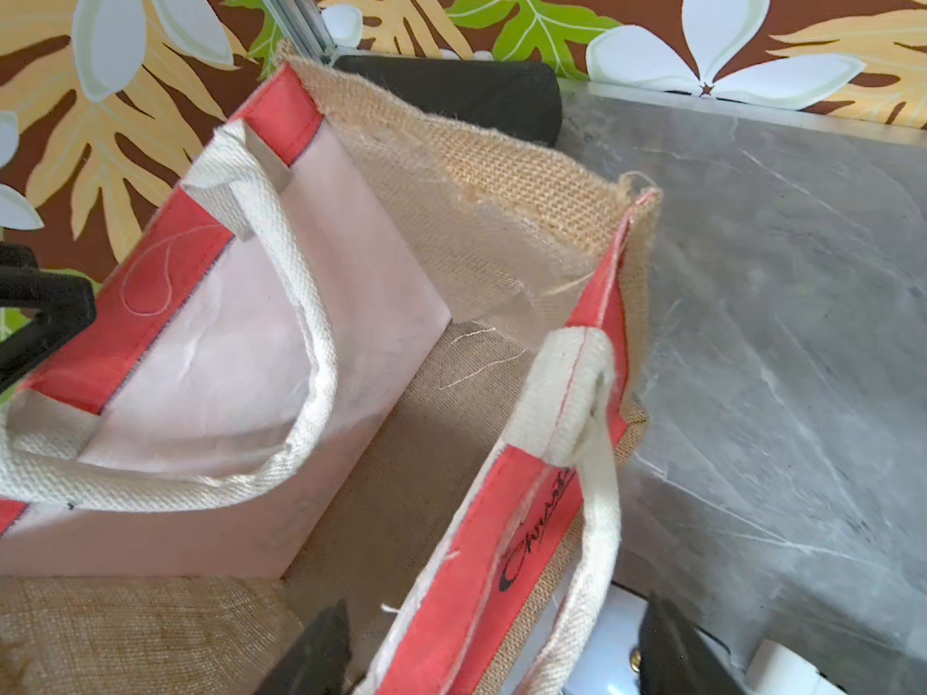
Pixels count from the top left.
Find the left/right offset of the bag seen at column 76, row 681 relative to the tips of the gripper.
0.161 m left
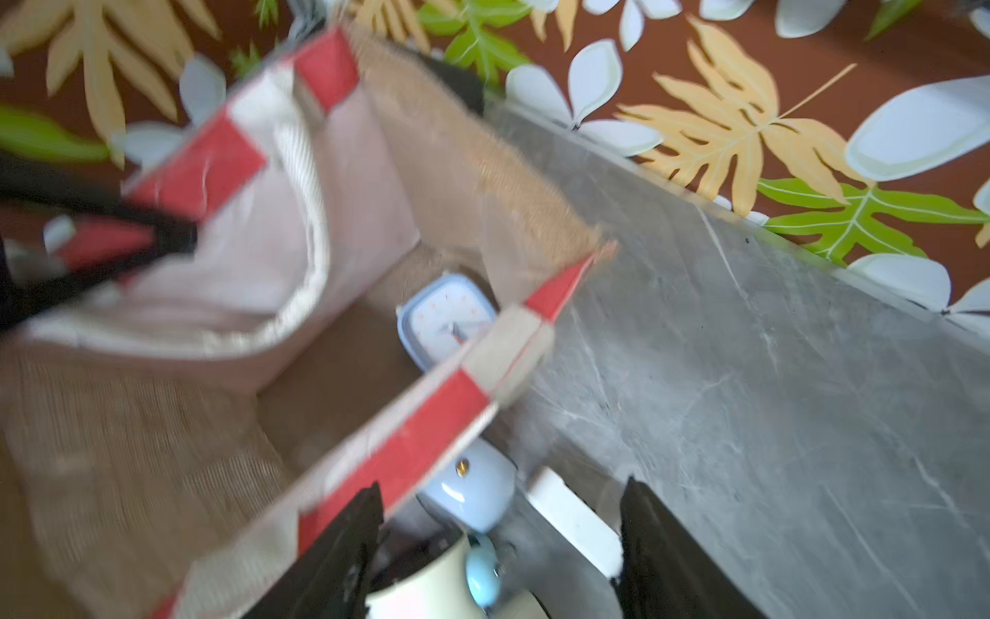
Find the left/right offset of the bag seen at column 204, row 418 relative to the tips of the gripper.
0.229 m left
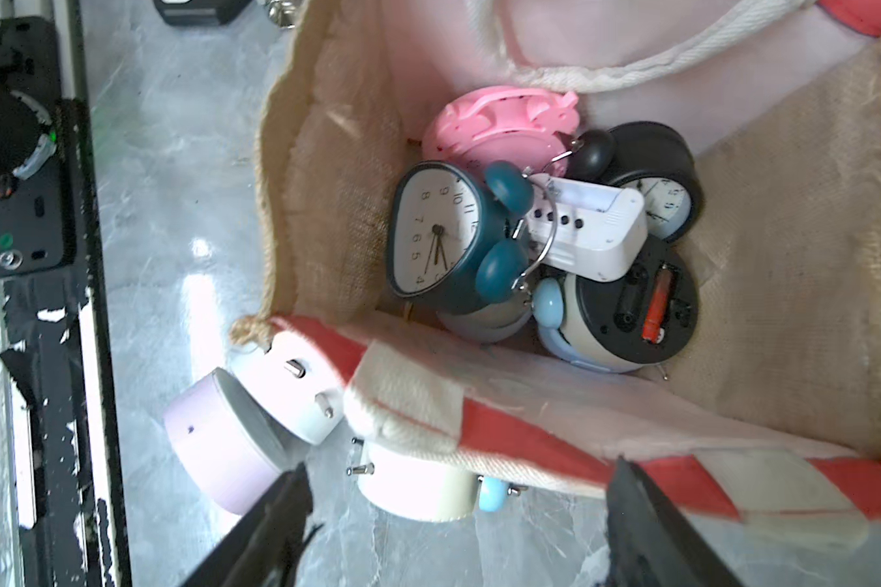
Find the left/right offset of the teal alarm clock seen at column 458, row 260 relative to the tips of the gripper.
0.004 m right
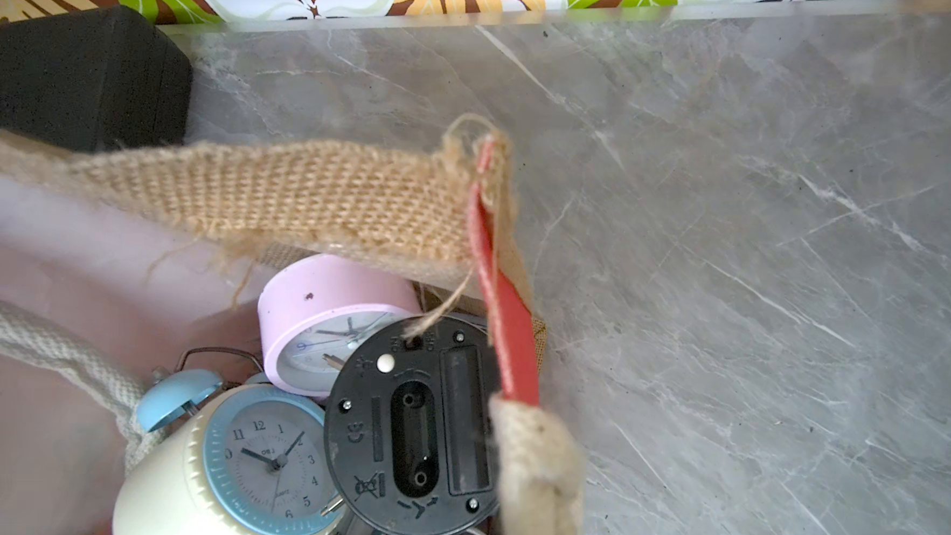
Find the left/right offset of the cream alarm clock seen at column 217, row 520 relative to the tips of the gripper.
0.115 m left
